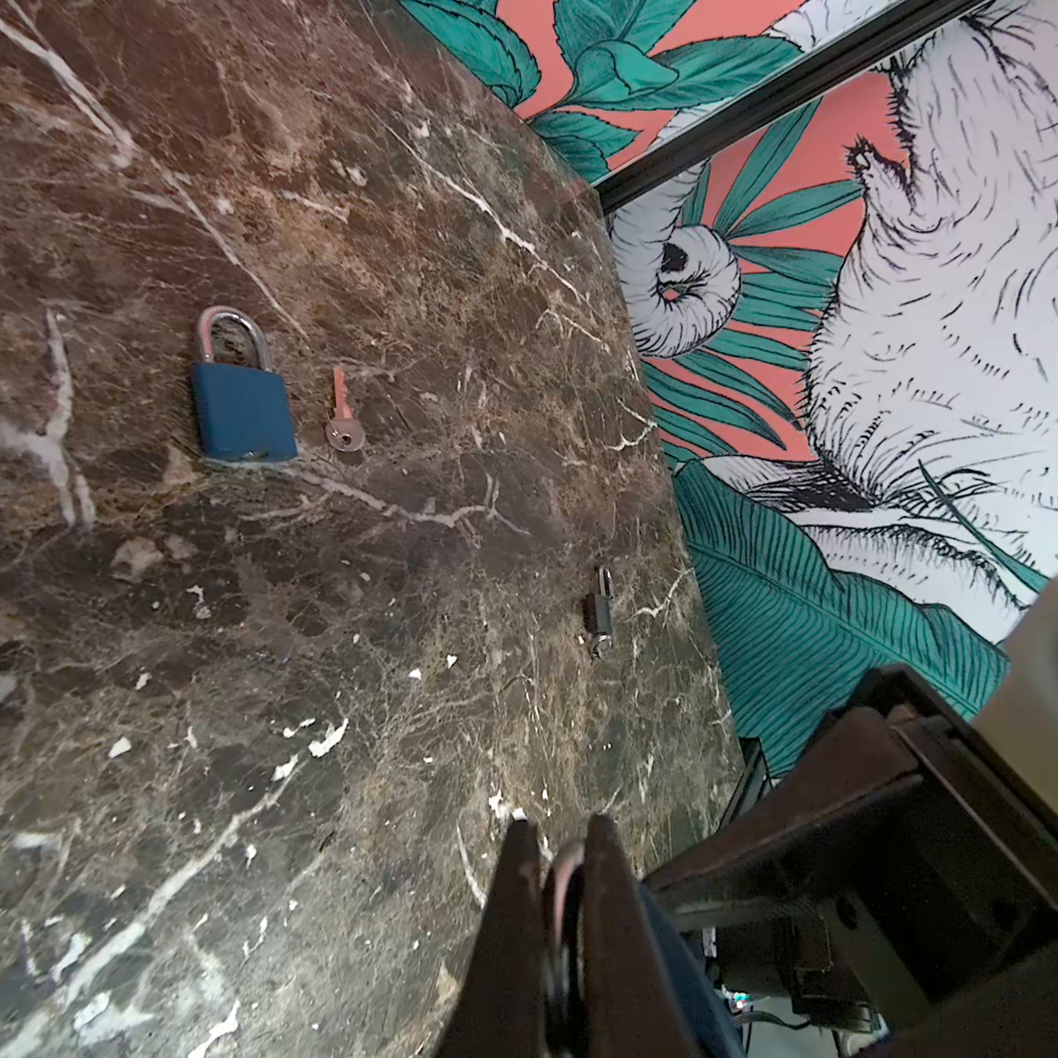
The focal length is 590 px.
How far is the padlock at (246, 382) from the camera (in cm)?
23.5
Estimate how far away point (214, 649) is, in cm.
22.5
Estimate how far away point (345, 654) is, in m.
0.275
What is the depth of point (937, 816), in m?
0.149
